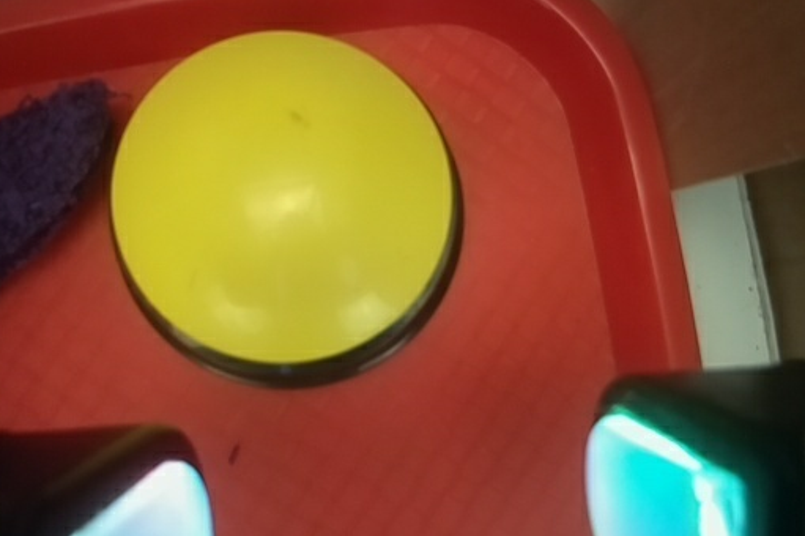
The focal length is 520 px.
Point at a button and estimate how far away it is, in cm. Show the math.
Location: (287, 196)
Edges: (283, 32), (283, 369)
Span in the image = 369 - 32 = 337 px
True span ≈ 6.8 cm
Distance from the camera = focal length * true span / span in the image = 520 * 6.8 / 337 = 10.5 cm
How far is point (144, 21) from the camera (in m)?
0.120
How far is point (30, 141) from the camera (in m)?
0.114
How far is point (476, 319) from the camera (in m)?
0.142
